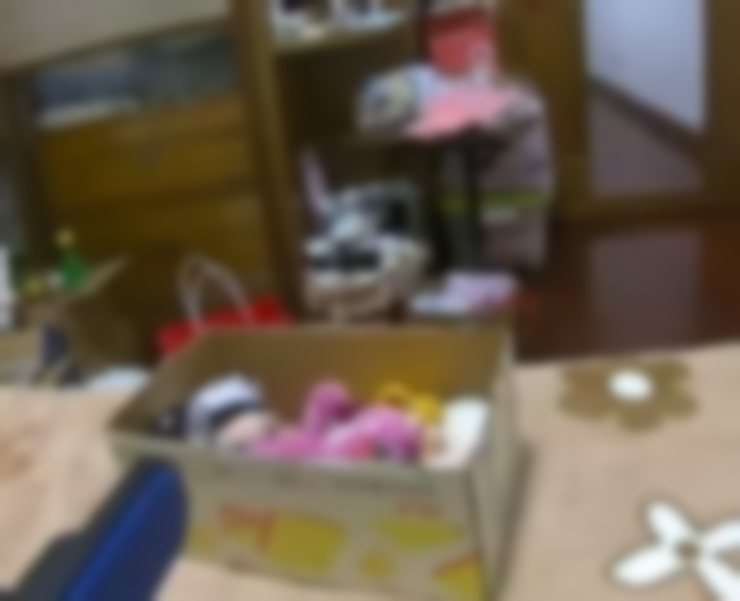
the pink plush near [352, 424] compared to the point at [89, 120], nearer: the pink plush near [352, 424]
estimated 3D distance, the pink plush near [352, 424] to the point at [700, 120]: 2.04 m
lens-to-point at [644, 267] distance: 1.78 m
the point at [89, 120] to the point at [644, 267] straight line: 1.57 m
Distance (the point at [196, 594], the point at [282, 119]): 1.19 m
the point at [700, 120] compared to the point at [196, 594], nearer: the point at [196, 594]
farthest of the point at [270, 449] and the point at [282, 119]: the point at [282, 119]
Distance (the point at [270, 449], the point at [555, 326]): 1.26 m
